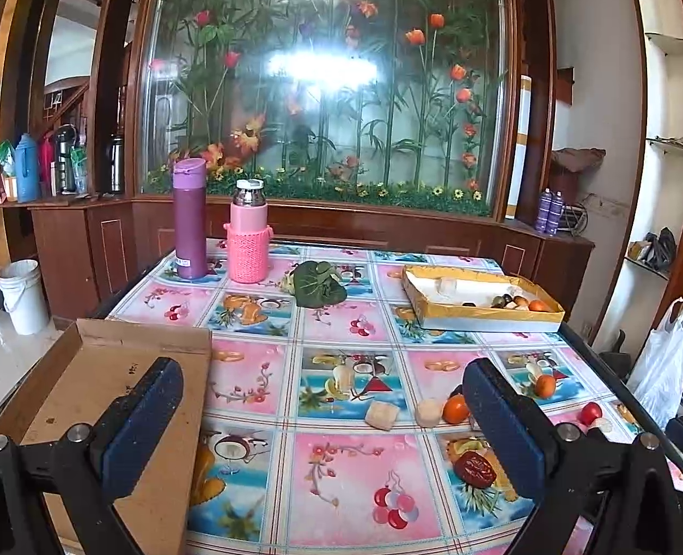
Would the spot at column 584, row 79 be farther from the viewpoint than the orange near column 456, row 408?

Yes

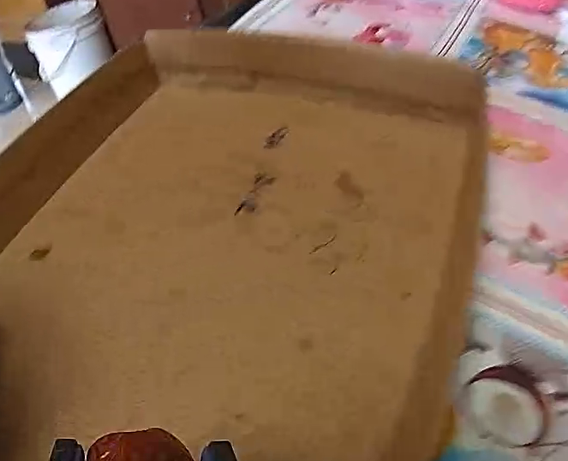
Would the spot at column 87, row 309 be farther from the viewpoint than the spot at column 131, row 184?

No

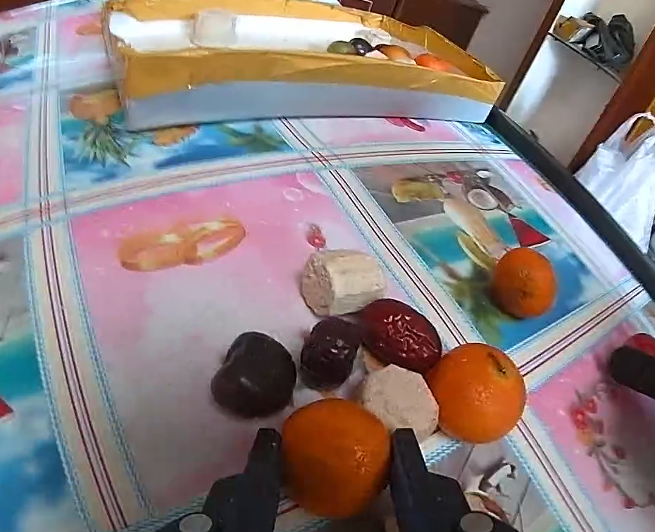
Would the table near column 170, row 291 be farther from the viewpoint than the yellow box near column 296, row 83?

No

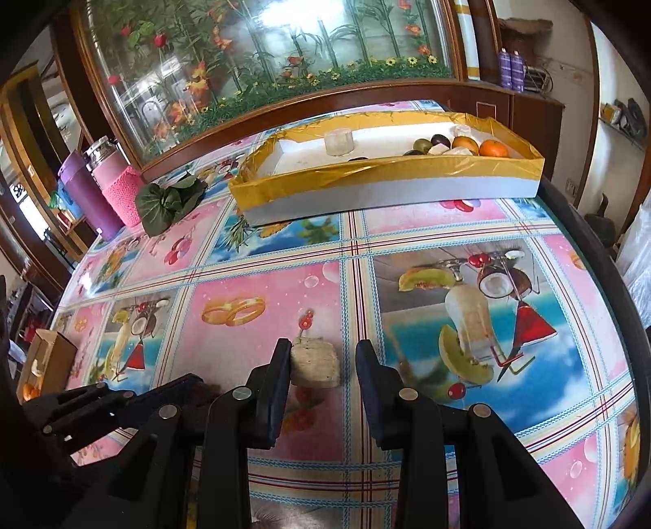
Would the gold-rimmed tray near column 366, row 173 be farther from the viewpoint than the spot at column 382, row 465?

Yes

